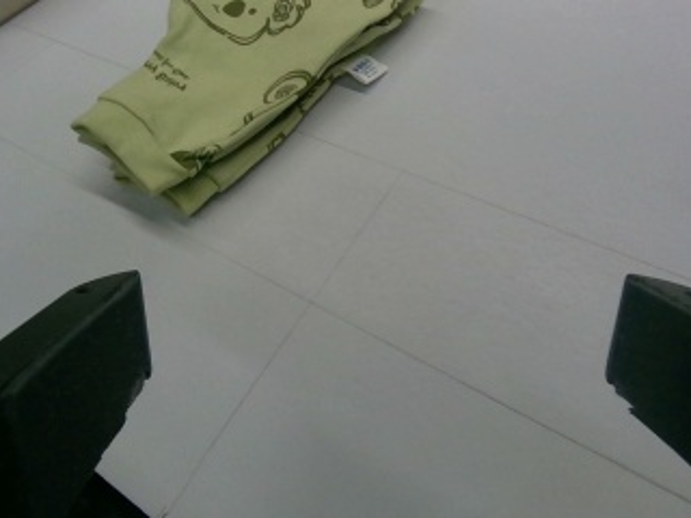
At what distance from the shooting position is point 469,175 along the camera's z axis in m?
0.26

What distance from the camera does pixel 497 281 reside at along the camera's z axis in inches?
8.72

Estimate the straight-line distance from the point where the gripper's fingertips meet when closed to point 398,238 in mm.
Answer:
128

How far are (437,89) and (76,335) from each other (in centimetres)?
27.1

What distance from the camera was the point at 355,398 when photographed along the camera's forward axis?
198 millimetres

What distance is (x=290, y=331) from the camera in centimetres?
21.6

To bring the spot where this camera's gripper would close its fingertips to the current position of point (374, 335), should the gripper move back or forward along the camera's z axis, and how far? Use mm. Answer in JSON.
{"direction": "forward", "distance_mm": 99}

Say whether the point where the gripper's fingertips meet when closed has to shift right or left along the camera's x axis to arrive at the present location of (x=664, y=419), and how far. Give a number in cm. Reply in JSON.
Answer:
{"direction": "right", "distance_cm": 4.9}

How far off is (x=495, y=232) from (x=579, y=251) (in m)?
0.04

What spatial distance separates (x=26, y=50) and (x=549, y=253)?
40.0 cm

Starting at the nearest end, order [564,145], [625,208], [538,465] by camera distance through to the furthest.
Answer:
[538,465] → [625,208] → [564,145]

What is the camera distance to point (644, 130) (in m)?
0.26

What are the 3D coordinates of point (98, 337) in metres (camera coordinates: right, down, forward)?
(-0.039, 0.013, 0.073)

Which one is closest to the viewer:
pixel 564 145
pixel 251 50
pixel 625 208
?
pixel 625 208

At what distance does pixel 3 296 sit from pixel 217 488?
0.510ft

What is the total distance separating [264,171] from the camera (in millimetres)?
268

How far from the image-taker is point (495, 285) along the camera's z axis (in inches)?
8.69

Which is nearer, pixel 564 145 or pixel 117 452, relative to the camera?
pixel 117 452

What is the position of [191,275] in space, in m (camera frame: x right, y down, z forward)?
(-0.078, 0.008, 0.236)

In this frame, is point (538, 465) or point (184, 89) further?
point (184, 89)

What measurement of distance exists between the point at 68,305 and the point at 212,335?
0.14 metres

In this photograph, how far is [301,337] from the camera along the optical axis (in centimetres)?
21.4

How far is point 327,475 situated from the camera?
18.3 cm

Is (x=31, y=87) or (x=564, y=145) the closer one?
(x=564, y=145)

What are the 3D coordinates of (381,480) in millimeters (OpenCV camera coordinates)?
(14, 85, 181)

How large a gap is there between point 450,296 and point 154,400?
0.461 ft

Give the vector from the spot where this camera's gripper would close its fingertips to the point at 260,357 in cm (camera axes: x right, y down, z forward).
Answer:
(-4.4, 3.8, 9.8)
